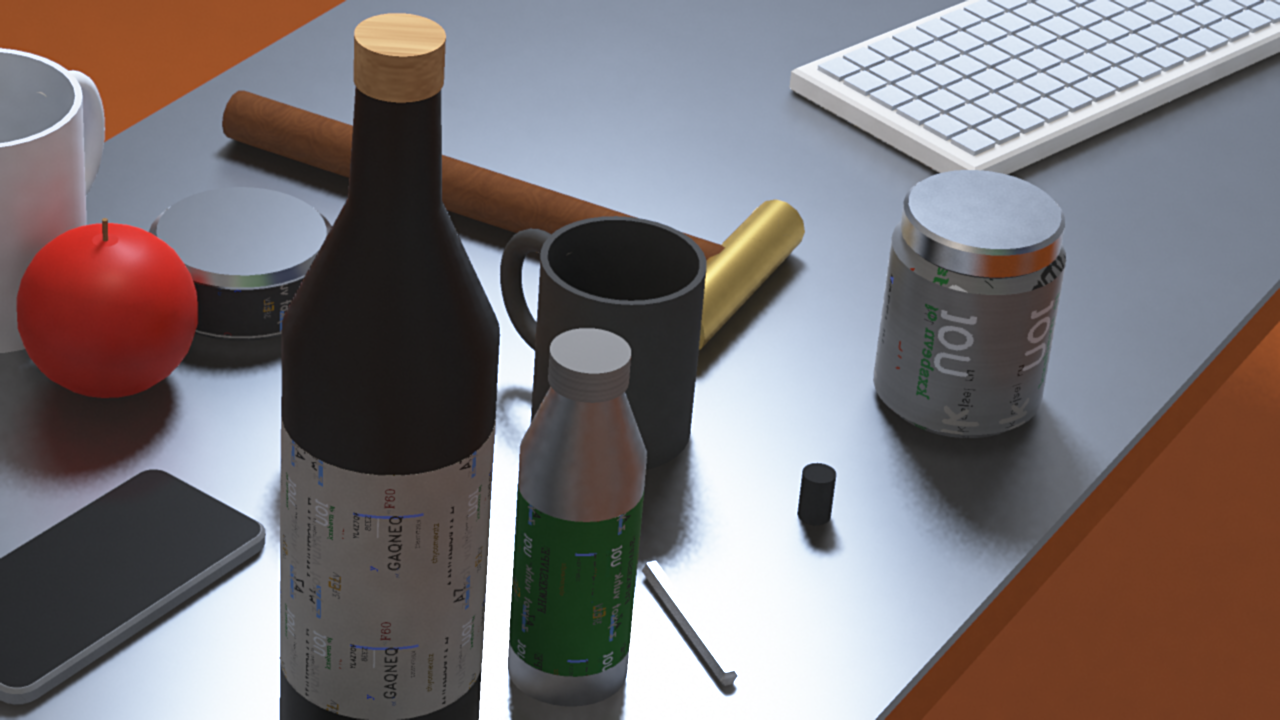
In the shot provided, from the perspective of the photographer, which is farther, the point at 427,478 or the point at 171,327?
the point at 171,327

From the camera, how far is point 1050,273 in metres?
1.338

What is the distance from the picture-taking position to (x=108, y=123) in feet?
9.019

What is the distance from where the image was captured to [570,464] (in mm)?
1141

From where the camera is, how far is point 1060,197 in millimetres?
1556

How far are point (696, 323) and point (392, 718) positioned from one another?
26.5cm

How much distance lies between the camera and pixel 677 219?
59.53 inches

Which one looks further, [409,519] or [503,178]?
[503,178]

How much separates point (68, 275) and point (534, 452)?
0.269 metres

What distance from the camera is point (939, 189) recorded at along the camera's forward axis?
53.37 inches

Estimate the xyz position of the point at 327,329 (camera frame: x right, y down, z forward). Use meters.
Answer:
(-0.106, -0.010, 1.047)

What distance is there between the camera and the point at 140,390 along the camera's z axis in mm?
1340

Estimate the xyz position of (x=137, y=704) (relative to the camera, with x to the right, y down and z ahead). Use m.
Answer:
(-0.193, 0.132, 1.184)

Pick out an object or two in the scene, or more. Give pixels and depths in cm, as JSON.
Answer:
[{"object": "bottle", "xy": [577, 527], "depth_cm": 115.3}, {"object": "mug", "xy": [41, 165], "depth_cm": 133.6}]

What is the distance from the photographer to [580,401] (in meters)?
1.133

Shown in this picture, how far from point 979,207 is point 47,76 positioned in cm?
42.0

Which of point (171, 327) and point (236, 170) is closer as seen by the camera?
point (171, 327)

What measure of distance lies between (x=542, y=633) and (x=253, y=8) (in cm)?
184.9
